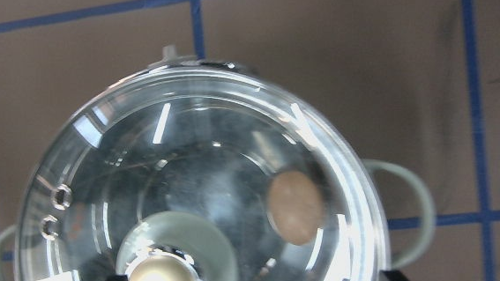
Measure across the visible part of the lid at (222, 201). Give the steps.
True span ≈ 23.8 cm
Edge pixels: (25, 200), (379, 202)
Apparent span = √((379 − 25)² + (202 − 200)²) = 354 px
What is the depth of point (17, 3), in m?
0.41
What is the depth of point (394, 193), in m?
0.37
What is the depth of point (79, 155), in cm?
28.9
